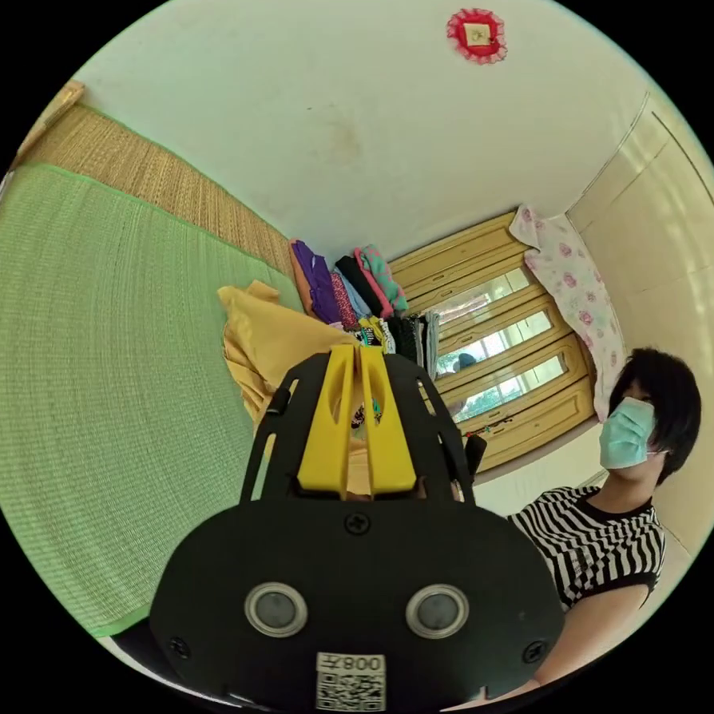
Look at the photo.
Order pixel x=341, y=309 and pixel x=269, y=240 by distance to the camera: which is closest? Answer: pixel x=269, y=240
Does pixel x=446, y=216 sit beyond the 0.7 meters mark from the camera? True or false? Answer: True
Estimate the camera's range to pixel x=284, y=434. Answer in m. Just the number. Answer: 0.08
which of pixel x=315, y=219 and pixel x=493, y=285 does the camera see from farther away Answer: pixel x=493, y=285
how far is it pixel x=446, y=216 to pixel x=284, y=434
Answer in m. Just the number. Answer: 1.74
